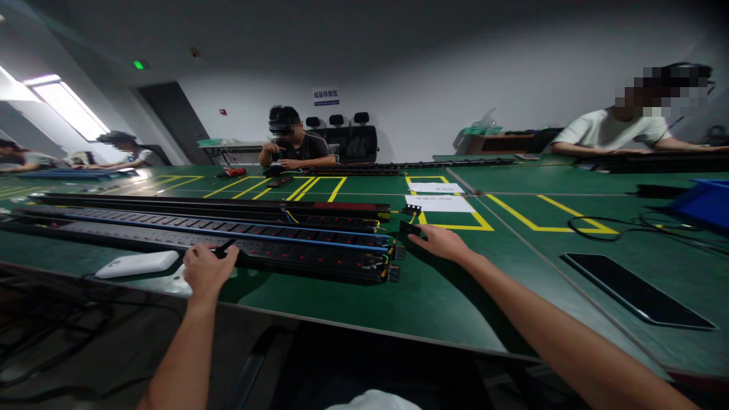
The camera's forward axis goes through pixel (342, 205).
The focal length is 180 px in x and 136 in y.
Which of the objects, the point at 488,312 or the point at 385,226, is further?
the point at 385,226

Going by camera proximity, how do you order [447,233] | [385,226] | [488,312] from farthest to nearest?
[385,226] → [447,233] → [488,312]

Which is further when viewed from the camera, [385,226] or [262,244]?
[385,226]

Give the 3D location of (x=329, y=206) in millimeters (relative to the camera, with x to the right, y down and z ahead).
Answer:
(-43, 4, 602)

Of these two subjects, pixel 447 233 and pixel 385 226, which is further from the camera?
pixel 385 226

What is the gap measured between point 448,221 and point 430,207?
0.345 ft

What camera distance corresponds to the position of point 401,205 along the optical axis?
25.64 inches

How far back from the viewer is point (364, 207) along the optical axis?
579mm

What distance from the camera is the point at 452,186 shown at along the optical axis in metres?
0.80

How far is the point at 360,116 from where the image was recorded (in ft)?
8.52

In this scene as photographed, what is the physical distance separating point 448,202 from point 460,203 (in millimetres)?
38

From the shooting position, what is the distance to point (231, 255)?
40.3 centimetres

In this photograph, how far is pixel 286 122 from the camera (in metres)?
1.10

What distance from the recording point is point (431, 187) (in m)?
0.80

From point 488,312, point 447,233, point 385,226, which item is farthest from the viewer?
point 385,226

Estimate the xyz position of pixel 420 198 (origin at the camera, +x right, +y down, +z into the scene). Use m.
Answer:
(0.315, -0.036, 0.714)

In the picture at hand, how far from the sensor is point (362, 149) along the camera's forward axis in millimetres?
2695

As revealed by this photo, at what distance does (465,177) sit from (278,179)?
1.01 m

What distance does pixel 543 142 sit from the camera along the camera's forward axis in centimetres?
168.1

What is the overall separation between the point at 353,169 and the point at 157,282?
37.80 inches

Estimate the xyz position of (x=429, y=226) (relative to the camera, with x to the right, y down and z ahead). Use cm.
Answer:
(21.4, 7.0, 43.7)

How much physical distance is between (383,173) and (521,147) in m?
1.79

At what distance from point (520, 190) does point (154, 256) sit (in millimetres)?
1289
